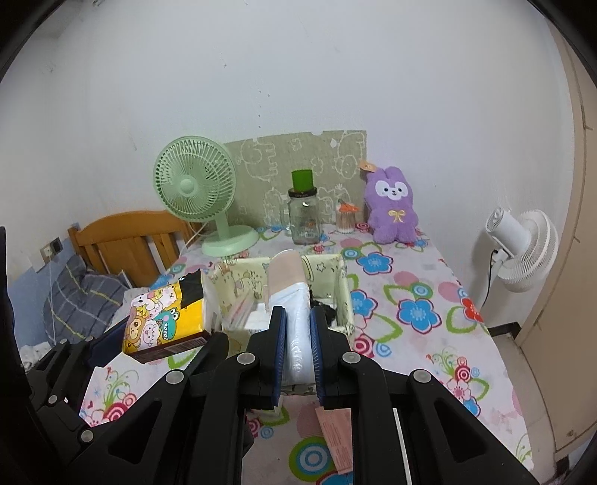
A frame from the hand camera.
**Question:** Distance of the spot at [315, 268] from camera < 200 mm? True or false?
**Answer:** False

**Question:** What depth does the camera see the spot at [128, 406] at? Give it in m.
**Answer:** Depth: 0.217 m.

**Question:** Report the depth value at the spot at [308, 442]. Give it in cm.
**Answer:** I'd say 19.4 cm.

